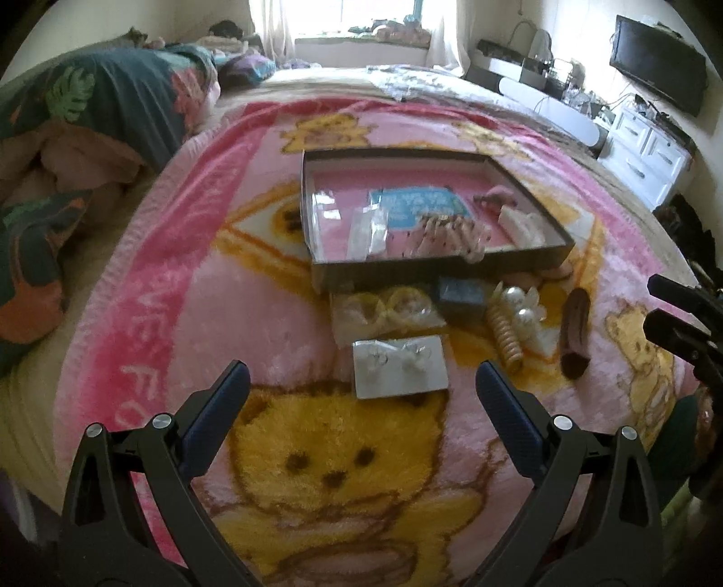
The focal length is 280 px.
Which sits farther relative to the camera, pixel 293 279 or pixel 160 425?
pixel 293 279

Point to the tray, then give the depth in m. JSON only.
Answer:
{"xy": [434, 266], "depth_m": 0.225}

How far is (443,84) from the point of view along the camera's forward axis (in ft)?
3.46

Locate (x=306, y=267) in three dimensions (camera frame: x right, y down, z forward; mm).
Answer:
(-52, -20, 261)

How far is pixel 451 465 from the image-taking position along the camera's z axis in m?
0.15

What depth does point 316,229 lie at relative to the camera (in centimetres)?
28.9

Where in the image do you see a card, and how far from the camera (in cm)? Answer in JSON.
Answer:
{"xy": [400, 368], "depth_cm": 18.4}

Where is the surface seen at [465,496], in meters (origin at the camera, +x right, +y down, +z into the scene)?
(0.067, 0.134, 0.132)

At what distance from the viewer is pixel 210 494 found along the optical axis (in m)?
0.12

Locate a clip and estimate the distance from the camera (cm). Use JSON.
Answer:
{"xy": [575, 334], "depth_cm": 20.8}

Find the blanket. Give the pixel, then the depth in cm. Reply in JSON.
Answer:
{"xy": [271, 315], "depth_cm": 22.2}

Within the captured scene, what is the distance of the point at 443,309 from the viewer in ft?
0.70

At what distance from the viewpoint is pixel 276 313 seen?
0.733 feet

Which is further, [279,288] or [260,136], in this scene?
[260,136]

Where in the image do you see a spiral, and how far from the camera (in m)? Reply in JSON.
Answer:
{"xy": [506, 337], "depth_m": 0.202}

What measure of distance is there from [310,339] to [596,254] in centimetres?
42.1

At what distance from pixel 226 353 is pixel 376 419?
0.406ft

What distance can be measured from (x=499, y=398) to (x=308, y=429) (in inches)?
4.82

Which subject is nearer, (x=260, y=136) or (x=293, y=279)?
(x=293, y=279)

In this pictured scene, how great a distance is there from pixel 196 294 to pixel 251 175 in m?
0.23

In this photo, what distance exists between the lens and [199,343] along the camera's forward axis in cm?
20.0

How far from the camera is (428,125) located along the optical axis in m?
0.55
